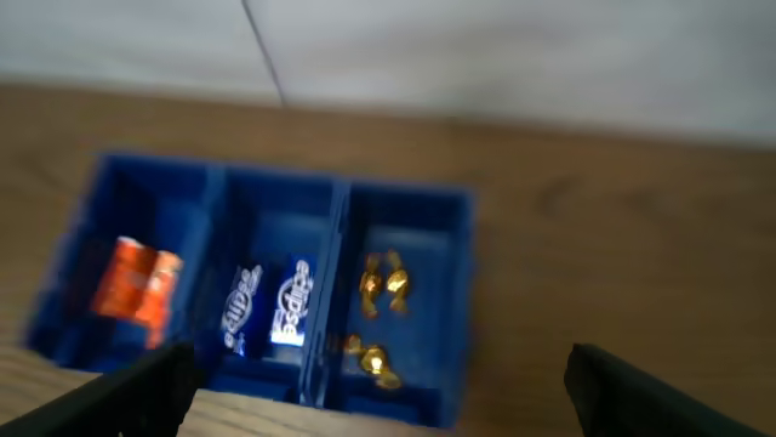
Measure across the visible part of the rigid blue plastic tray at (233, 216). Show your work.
True size ≈ 17.0 cm
Edge pixels: (239, 392), (275, 169)
Apparent size = √((275 − 239)² + (392 − 169)²) = 226 px
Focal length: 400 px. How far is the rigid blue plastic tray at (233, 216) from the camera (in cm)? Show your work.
Depth = focal length × true size ÷ apparent size = 400 × 17.0 ÷ 226 = 30.1 cm
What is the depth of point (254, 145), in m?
0.41
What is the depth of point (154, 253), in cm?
35.0
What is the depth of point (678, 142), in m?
0.41
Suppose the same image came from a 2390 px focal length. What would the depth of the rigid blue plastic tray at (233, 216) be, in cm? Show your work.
Depth = focal length × true size ÷ apparent size = 2390 × 17.0 ÷ 226 = 179.8 cm
